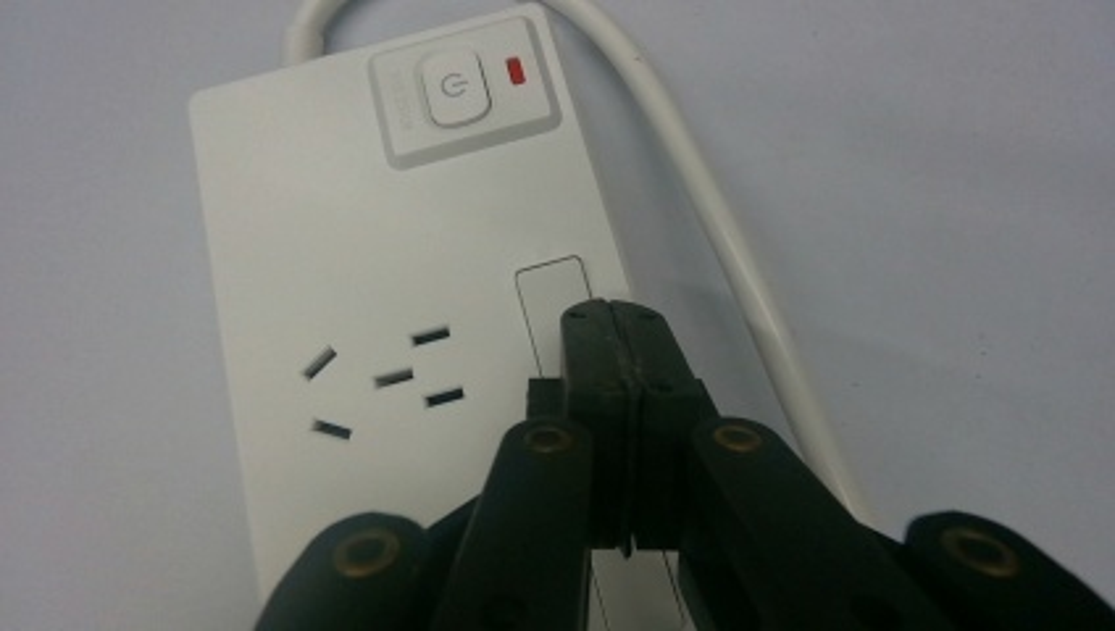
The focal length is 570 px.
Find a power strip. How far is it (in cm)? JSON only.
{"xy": [411, 243], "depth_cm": 12.1}
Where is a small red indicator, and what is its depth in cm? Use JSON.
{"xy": [516, 72], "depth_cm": 12.6}
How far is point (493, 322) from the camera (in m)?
0.117
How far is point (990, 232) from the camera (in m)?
0.141
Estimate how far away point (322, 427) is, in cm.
11.4
